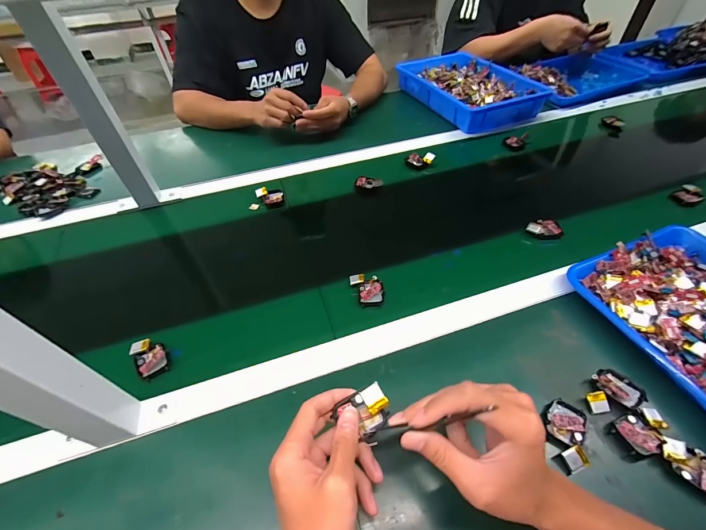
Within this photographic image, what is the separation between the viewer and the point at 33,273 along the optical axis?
1039 mm

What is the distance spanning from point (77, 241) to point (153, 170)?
33.0 centimetres

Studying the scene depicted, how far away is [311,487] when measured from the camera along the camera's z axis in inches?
9.51

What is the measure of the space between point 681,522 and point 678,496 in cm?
2.2

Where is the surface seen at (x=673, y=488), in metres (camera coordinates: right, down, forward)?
(0.313, 0.218, 0.318)

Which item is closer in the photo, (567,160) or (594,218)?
(594,218)

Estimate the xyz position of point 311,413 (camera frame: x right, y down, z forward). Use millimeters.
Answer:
(-37, 130, 284)

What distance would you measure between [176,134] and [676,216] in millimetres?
1133

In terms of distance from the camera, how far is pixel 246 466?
344mm

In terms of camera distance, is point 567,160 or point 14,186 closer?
point 14,186

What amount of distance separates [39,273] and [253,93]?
89.8 cm

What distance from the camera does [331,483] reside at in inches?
9.40

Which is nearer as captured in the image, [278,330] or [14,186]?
[278,330]

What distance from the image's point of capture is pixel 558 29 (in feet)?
2.85

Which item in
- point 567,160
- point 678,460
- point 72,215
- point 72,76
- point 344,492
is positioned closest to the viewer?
point 344,492

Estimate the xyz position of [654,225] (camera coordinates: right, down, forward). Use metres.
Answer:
(0.571, -0.076, 0.618)

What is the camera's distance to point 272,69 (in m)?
0.91

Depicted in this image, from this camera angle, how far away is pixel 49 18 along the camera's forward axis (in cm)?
41.8

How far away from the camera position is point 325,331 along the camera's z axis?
1.452 ft

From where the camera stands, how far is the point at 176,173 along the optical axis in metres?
0.92

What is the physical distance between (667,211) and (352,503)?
2.422 ft

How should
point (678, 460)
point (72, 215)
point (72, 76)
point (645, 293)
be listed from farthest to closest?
1. point (72, 215)
2. point (72, 76)
3. point (645, 293)
4. point (678, 460)

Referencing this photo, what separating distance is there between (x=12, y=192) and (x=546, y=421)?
989 millimetres
